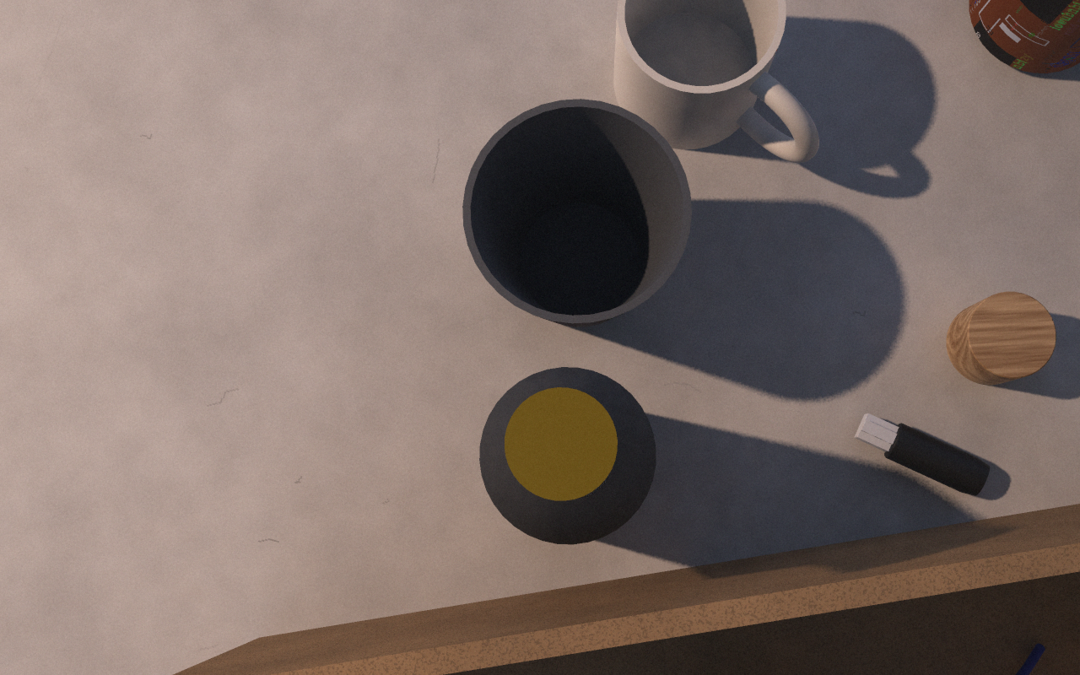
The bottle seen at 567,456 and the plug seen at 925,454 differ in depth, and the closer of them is the bottle.
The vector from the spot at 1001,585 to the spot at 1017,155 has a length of 19.4 cm.
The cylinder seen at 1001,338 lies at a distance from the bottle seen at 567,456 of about 27.3 cm.
